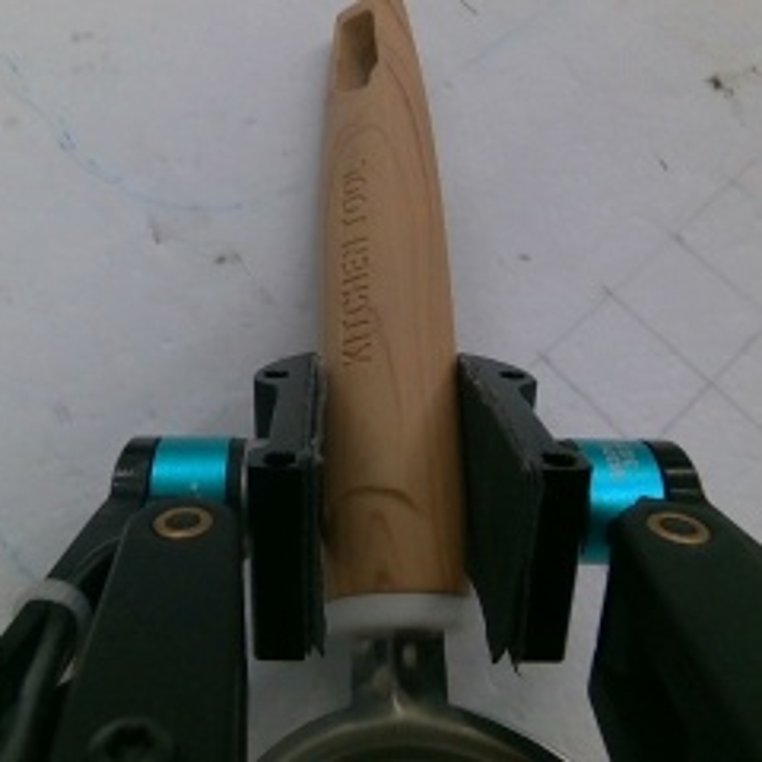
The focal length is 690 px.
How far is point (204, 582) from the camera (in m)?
0.061
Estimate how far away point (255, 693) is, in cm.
9.4
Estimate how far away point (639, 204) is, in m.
0.139
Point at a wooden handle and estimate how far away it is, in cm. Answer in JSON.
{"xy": [388, 338], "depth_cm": 9.1}
